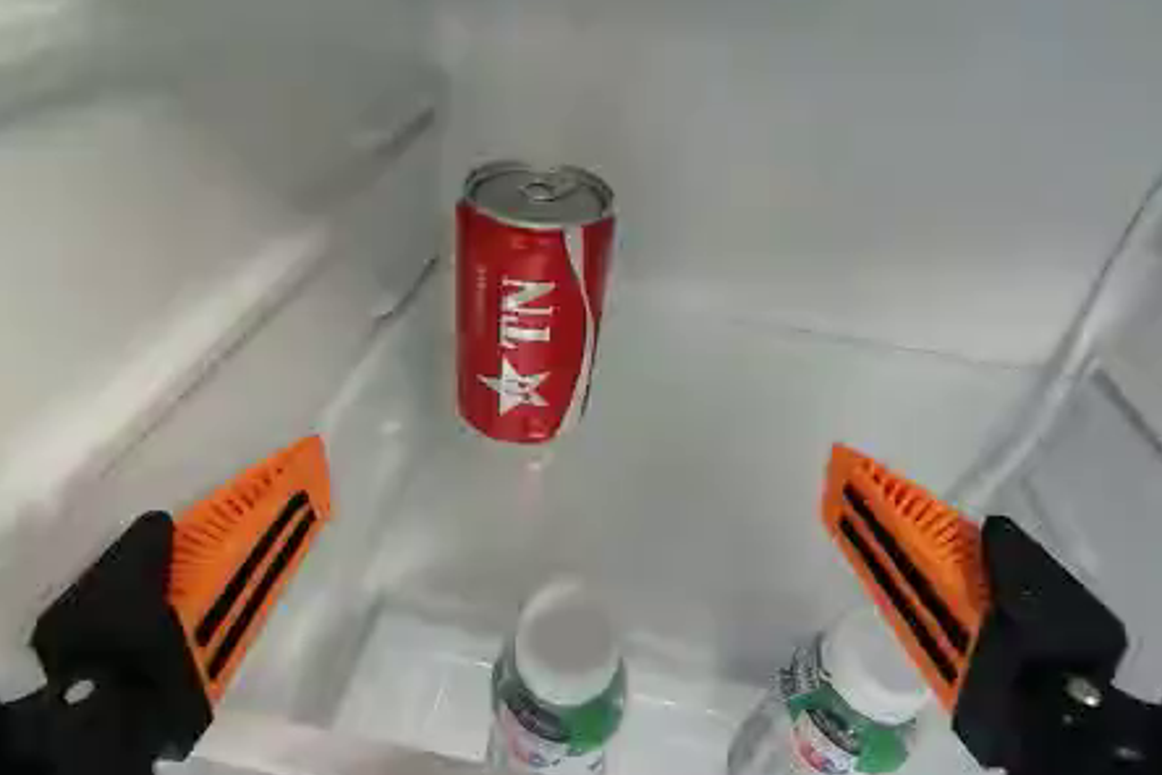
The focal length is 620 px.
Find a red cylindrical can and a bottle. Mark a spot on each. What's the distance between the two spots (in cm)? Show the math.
Red cylindrical can: pixel (535, 226), depth ≈ 20.4 cm
Bottle: pixel (556, 682), depth ≈ 22.2 cm
Gap across the image ≈ 16.0 cm
Depth gap = 22.2 − 20.4 = 1.8 cm
Total distance = √(gap across the image² + depth gap²) = √(16.0² + 1.8²) = 16.1 cm
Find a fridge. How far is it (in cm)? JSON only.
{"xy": [953, 3], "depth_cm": 27.9}
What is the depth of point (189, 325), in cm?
17.2
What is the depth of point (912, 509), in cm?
14.6
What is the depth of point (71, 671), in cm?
9.8
